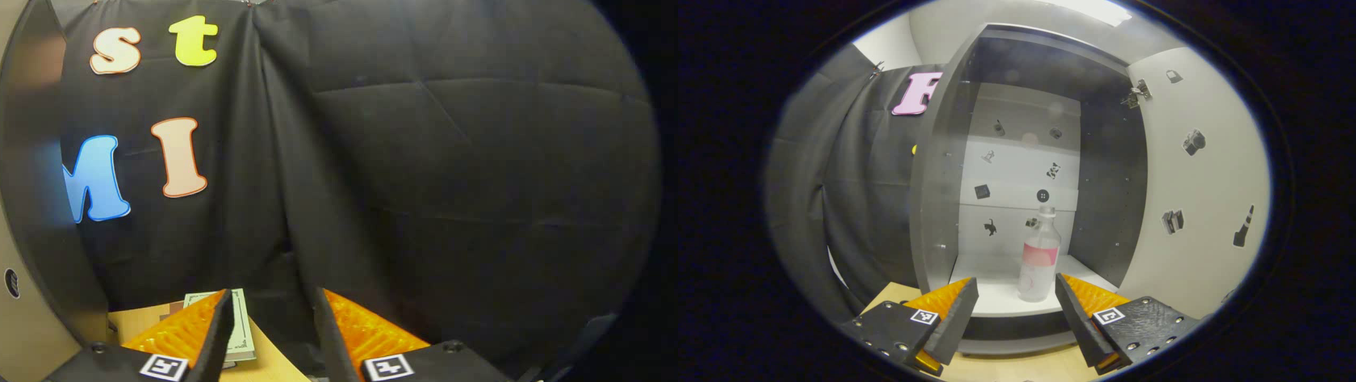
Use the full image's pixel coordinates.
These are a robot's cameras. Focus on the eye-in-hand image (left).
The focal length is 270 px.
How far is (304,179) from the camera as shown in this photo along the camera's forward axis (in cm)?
86.9

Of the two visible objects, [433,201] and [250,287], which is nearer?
[433,201]

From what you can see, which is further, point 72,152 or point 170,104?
point 170,104

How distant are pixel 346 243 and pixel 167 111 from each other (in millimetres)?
808

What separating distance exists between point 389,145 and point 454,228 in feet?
0.996

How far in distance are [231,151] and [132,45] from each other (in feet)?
2.062

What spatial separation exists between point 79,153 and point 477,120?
1.097 metres

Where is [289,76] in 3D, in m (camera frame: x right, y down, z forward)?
(-0.161, -0.472, 0.845)

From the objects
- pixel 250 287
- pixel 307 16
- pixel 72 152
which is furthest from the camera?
pixel 250 287

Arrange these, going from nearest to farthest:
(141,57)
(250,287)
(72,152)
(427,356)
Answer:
(427,356)
(72,152)
(141,57)
(250,287)

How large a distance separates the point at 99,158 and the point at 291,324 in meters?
1.043

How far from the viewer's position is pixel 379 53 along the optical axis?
2.092 ft

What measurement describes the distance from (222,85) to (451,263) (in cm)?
105.0

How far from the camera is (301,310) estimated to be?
981 millimetres

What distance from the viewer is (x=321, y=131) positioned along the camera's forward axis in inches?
32.44

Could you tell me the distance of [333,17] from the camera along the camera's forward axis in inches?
26.88

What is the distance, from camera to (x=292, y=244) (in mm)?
921

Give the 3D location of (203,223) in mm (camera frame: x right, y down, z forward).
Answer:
(-480, 137, 827)

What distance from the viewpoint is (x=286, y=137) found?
87.6cm

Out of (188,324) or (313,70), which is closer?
(188,324)

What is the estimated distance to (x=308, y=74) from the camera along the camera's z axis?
30.68 inches

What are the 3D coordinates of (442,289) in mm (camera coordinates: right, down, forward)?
(324, 323, 675)

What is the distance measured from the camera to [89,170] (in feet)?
1.605
